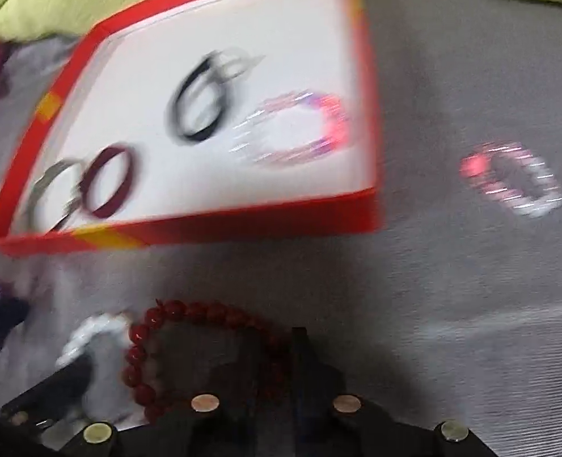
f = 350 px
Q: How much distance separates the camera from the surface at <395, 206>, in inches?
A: 5.8 inches
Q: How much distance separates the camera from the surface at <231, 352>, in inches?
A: 5.2 inches
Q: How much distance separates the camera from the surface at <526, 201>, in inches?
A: 5.3 inches
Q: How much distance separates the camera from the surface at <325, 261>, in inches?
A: 5.6 inches
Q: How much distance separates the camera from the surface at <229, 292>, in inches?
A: 5.7 inches
